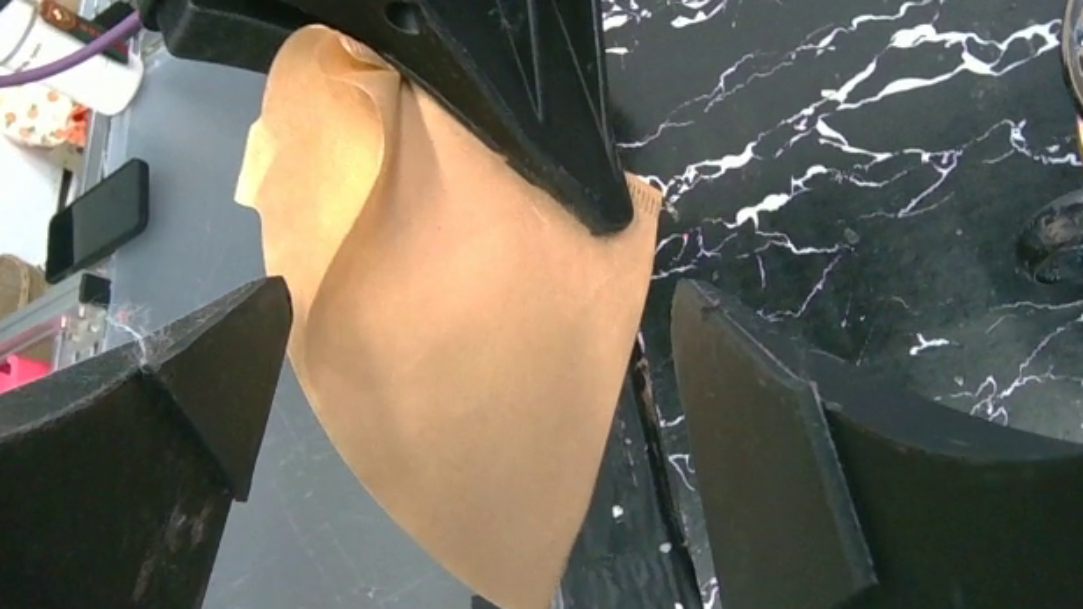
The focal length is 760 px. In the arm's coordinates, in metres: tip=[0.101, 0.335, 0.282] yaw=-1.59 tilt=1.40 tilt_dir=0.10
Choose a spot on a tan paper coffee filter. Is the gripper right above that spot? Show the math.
Tan paper coffee filter: at (467, 302)
Spot straight below the gripper: (593, 358)
Offset right in the picture ≈ -0.015 m
Offset up in the picture ≈ 0.007 m
Picture right, in the arm's axes = (cos(yaw), sin(yaw)) = (cos(-1.59), sin(-1.59)) = (-0.019, -1.000)
Picture up, in the arm's axes = (-sin(yaw), cos(yaw)) = (1.000, -0.019)
Move = offset right * picture right + offset up * picture up = -0.015 * (-0.019, -1.000) + 0.007 * (1.000, -0.019) = (0.007, 0.015) m
New position = tip + move = (0.101, 0.335) + (0.007, 0.015) = (0.108, 0.350) m
Distance to move = sqrt(0.007^2 + 0.015^2) = 0.017 m
Lined up (within 0.02 m)? 0.017 < 0.02, so yes
